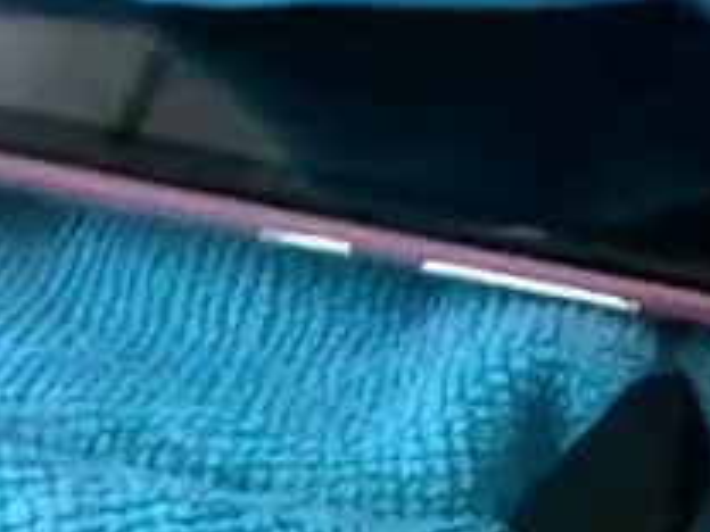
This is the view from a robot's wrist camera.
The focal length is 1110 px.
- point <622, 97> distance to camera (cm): 12.2
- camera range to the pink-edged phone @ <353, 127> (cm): 12.4
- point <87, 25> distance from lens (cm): 13.4
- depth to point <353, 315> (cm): 12.1
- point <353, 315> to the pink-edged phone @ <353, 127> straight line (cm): 2.1
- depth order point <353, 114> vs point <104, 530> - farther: point <353, 114>
